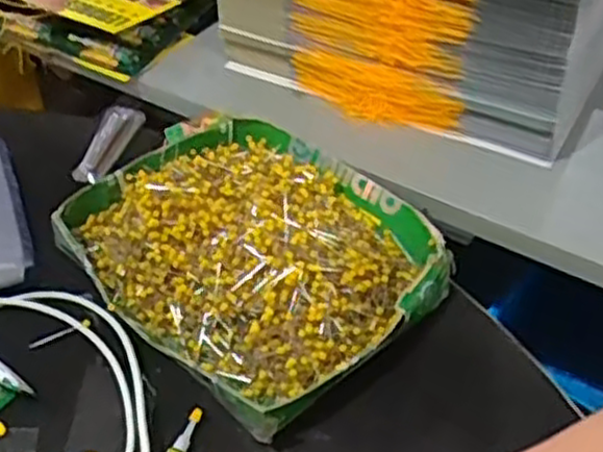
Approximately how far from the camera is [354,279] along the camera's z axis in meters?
0.576

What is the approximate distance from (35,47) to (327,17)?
1.131 ft

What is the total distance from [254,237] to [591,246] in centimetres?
26.6

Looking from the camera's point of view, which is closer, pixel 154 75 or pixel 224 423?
pixel 224 423

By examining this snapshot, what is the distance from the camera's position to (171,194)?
621 millimetres

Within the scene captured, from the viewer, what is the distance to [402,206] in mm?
625

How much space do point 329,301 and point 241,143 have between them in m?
0.202

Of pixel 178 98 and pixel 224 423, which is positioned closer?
pixel 224 423

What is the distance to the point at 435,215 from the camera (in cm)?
69.5

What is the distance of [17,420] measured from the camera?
1.732 ft

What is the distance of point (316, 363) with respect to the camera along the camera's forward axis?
0.541m

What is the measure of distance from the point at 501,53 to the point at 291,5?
0.200m

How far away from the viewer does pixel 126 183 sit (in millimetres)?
656

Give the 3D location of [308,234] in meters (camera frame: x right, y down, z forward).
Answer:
(0.005, 0.006, 0.583)

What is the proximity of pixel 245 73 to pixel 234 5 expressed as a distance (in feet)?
0.225

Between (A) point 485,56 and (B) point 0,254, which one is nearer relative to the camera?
(B) point 0,254

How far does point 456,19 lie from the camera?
0.678 m

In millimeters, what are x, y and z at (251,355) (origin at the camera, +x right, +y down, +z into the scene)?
(-34, 88, 546)

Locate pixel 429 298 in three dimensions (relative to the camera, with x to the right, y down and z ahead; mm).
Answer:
(91, 51, 573)

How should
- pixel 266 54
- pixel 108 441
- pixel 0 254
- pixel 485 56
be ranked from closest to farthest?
pixel 108 441 → pixel 0 254 → pixel 485 56 → pixel 266 54

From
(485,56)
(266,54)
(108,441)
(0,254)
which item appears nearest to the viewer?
(108,441)

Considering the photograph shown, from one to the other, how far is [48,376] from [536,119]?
448 millimetres

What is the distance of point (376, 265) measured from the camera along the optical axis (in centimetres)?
58.9
